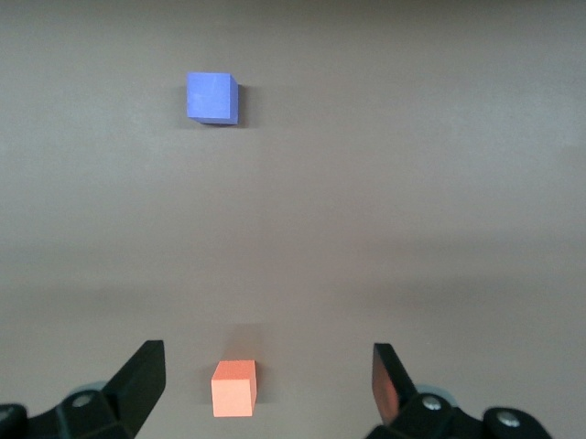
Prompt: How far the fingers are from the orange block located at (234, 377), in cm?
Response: 45

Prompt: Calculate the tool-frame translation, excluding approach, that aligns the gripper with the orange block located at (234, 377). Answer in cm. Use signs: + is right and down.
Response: -8, 23

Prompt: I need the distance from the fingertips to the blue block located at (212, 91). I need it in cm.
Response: 41

